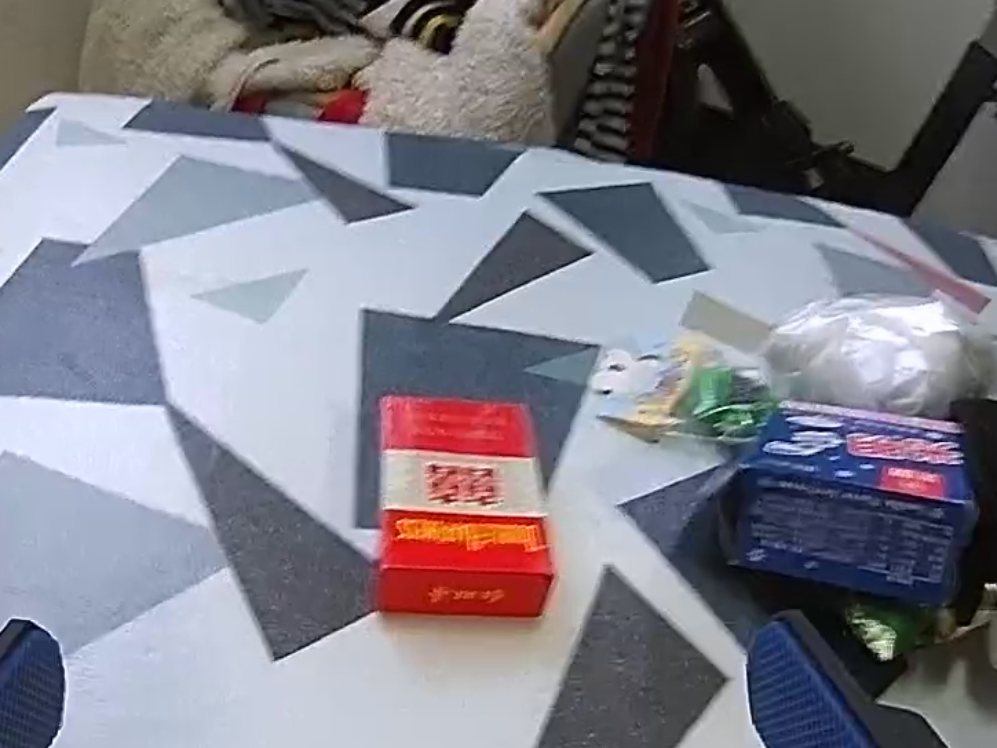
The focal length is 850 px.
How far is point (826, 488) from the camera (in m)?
0.255
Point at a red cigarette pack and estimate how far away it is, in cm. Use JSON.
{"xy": [462, 485], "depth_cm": 28.8}
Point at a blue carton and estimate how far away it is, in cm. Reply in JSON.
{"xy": [844, 497], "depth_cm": 25.2}
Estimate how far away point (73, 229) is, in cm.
44.6
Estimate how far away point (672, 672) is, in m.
0.259
